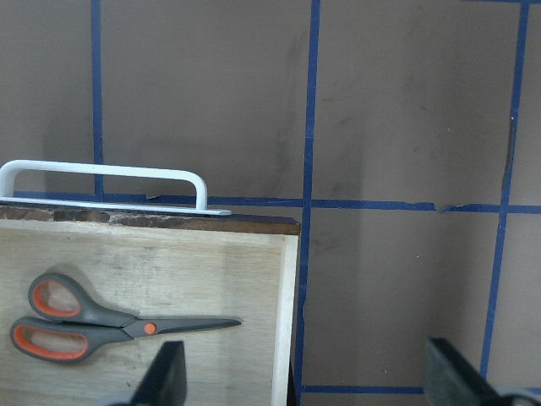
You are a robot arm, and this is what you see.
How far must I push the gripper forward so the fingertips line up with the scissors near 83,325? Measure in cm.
18.4
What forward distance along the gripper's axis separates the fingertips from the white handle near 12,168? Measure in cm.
15.8
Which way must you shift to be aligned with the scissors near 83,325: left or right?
left
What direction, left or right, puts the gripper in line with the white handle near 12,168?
left
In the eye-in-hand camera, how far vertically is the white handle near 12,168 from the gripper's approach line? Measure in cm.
up by 7.2
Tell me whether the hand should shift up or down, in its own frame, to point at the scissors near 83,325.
down
